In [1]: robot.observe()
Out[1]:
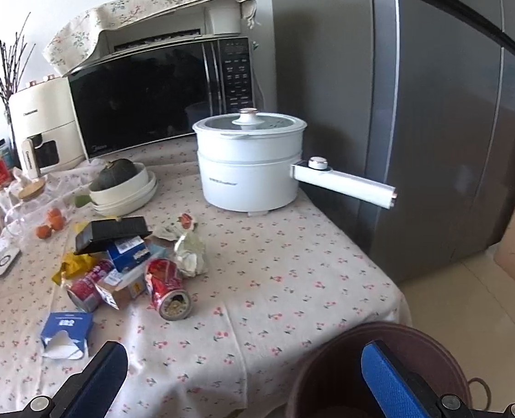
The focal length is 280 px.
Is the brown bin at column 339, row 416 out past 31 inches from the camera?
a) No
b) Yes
a) No
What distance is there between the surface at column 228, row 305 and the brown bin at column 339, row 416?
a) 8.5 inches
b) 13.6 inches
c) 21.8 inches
b) 13.6 inches
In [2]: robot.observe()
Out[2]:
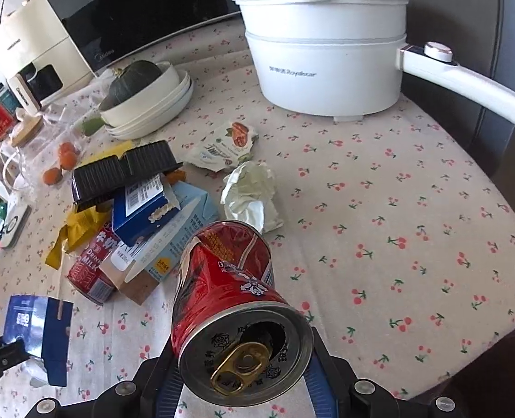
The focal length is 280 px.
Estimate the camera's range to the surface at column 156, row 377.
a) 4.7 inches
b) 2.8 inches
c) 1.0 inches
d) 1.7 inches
b) 2.8 inches
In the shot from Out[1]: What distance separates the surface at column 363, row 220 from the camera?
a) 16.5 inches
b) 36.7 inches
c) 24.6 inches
c) 24.6 inches
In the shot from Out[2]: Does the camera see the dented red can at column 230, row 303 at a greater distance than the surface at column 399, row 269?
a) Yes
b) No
b) No
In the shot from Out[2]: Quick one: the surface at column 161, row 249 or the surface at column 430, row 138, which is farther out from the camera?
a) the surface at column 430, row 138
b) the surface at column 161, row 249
a) the surface at column 430, row 138
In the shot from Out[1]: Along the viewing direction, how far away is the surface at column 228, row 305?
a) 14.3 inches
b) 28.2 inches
a) 14.3 inches
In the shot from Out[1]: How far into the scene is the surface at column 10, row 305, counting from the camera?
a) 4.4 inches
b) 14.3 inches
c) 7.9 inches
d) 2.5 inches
b) 14.3 inches
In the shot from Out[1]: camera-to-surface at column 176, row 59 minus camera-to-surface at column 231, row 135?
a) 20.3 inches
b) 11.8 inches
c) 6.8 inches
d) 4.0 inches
d) 4.0 inches
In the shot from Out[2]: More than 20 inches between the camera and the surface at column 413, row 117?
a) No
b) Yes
a) No
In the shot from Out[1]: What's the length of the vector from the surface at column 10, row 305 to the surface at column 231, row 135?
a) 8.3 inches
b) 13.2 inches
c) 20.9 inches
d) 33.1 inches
c) 20.9 inches
